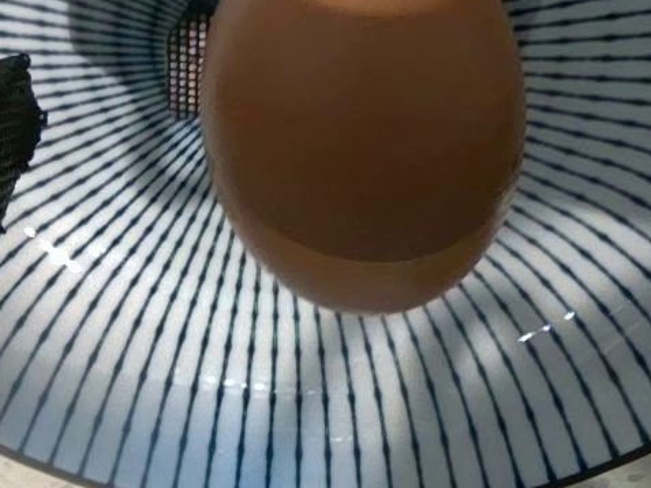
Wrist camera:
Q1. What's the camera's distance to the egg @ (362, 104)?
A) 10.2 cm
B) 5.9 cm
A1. A) 10.2 cm

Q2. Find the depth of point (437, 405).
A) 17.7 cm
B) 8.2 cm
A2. A) 17.7 cm

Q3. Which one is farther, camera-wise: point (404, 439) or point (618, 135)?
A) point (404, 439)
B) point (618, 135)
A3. A) point (404, 439)

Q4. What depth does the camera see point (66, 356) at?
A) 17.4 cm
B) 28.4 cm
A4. A) 17.4 cm

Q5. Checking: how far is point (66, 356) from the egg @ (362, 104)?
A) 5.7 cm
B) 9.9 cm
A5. B) 9.9 cm

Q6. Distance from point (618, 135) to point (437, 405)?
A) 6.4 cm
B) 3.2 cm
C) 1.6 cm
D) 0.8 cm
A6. A) 6.4 cm

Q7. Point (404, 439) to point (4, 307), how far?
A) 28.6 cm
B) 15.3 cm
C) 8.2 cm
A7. C) 8.2 cm

